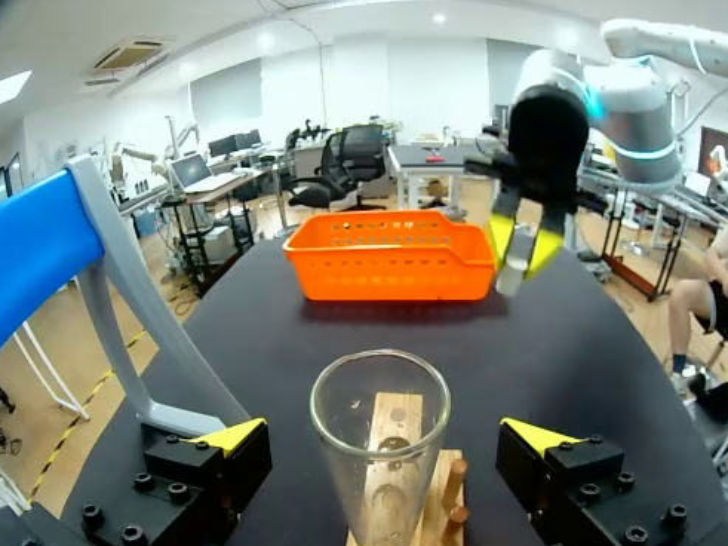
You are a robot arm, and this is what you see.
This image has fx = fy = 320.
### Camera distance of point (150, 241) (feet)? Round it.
12 feet

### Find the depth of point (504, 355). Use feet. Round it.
1 foot

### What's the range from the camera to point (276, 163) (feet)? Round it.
7 feet

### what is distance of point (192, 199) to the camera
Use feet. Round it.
5 feet

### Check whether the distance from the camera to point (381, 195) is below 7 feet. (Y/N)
N

